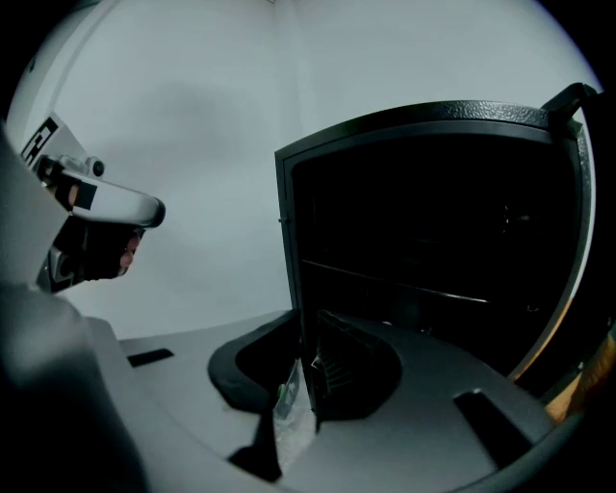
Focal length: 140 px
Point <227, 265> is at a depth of 49.5 centimetres.
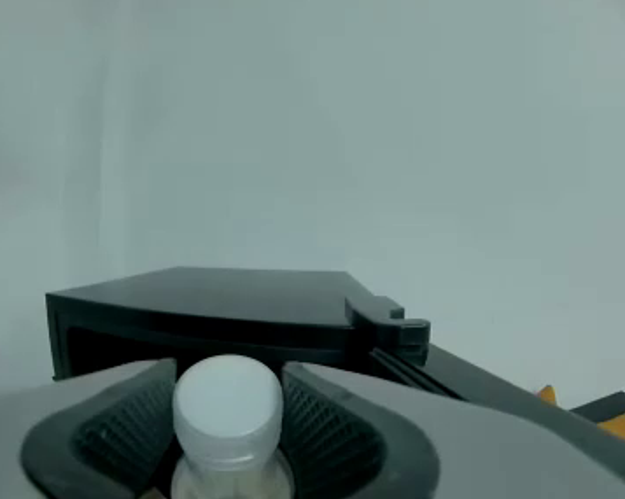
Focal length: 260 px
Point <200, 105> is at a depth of 53.6 centimetres.
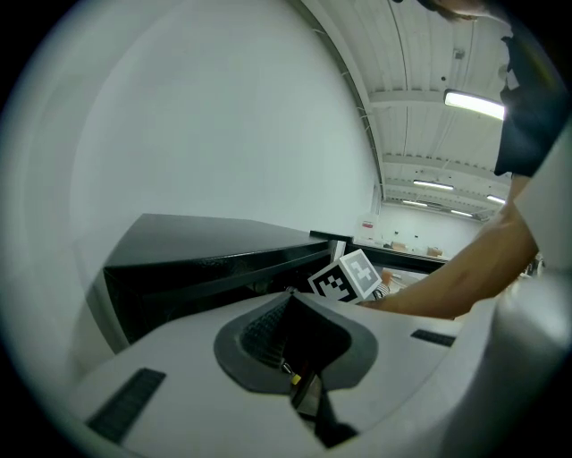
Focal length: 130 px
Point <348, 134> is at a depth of 122.6 centimetres.
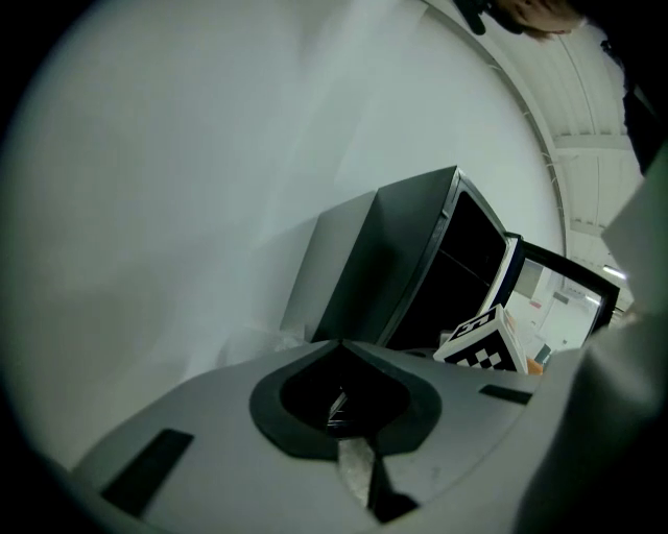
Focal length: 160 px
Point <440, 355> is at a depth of 10.9 centimetres.
